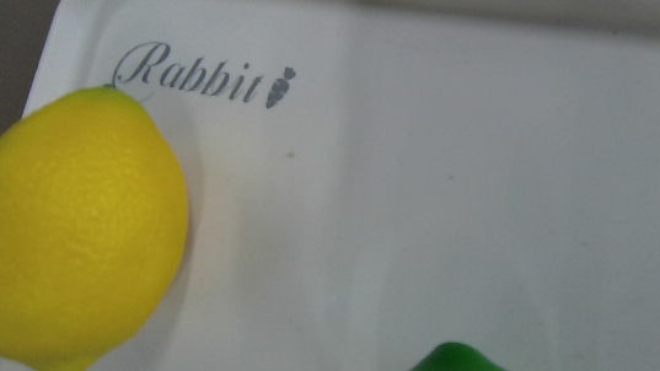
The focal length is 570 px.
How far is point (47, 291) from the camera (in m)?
0.160
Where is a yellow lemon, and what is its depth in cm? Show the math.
Location: (94, 197)
Endpoints: (94, 89), (94, 361)
Size in pixels = 361 − 89 = 272 px
Real size ≈ 8.8 cm
Distance = focal length × real size / size in pixels = 570 × 8.8 / 272 = 18.4 cm
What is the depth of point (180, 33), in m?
0.233
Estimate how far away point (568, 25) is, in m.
0.178
